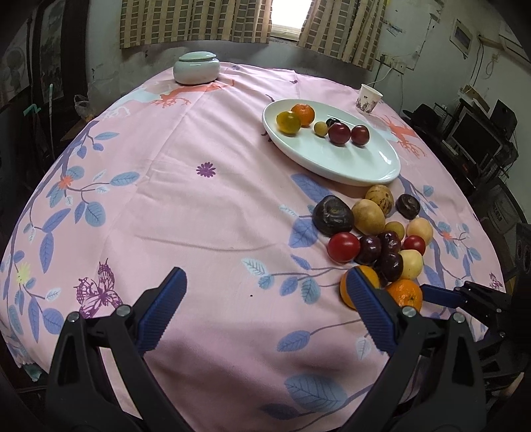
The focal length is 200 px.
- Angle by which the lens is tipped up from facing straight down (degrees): 39°
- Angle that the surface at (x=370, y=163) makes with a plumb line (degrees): 86°
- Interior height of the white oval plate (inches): 1 inch
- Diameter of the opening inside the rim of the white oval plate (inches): 10 inches
